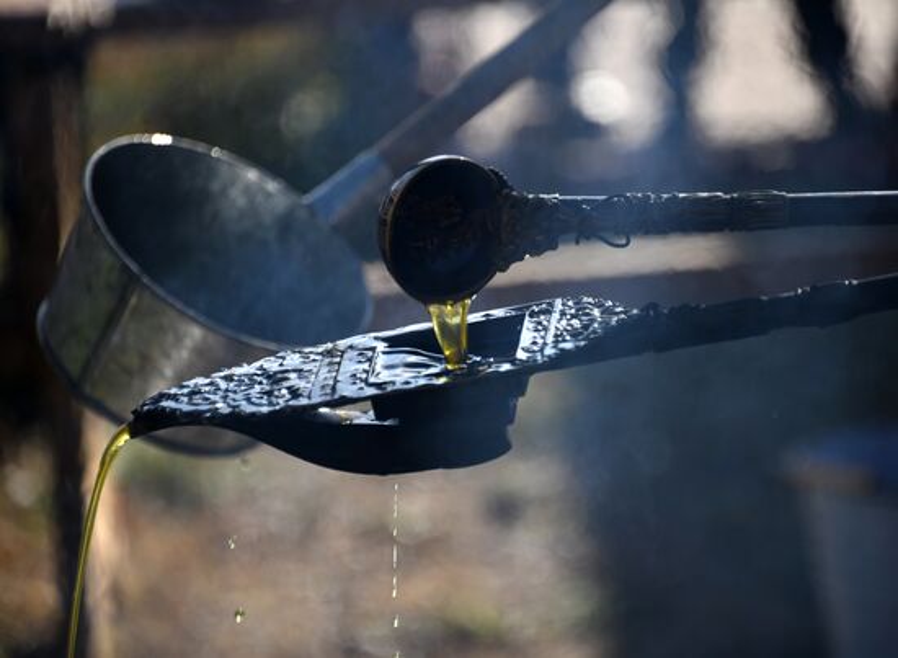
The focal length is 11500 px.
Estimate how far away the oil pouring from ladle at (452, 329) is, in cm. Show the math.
Edge pixels: (448, 302), (460, 367)
Actual size ≈ 3.1 cm
Apparent size = √((460 − 448)² + (367 − 302)²) = 66 px
Depth = focal length × actual size / apparent size = 11500 × 3.1 / 66 = 540.2 cm
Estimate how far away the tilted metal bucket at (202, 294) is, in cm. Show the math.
Edge pixels: (39, 338), (333, 229)
Actual size ≈ 16.2 cm
Apparent size = √((333 − 39)² + (338 − 229)²) = 314 px
Depth = focal length × actual size / apparent size = 11500 × 16.2 / 314 = 593.3 cm
